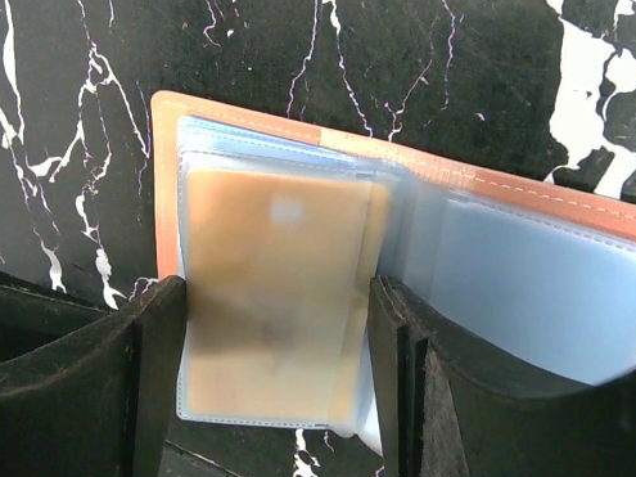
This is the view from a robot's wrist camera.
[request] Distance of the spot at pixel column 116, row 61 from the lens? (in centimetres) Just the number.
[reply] 16.5
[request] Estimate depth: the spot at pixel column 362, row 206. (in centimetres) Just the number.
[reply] 13.3
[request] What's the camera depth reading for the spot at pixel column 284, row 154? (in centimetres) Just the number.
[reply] 14.0
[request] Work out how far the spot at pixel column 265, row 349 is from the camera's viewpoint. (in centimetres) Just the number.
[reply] 15.1
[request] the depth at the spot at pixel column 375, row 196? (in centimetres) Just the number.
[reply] 13.2
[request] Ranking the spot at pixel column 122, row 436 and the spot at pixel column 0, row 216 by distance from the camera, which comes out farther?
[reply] spot at pixel column 0, row 216
